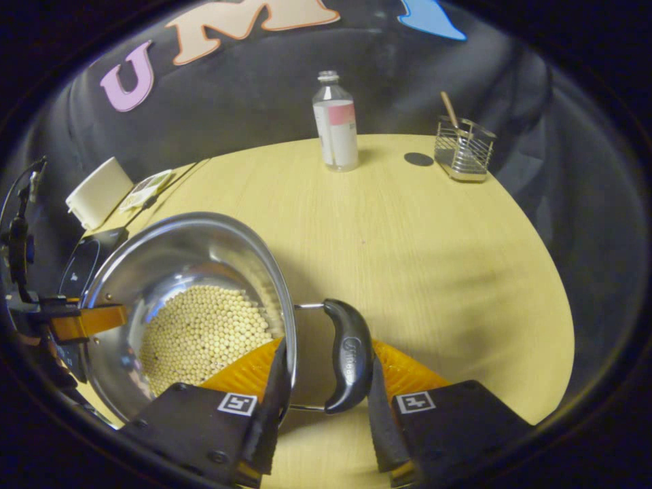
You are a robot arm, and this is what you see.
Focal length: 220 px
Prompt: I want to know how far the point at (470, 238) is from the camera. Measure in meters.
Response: 0.231 m.

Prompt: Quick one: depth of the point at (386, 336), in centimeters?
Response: 17.6 cm.

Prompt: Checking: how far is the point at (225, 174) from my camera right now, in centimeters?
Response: 41.3 cm.

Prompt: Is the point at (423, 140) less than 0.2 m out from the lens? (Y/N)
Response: N.

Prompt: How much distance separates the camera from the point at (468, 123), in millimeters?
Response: 268 mm.

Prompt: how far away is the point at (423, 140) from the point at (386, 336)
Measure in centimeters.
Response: 46.2 cm.

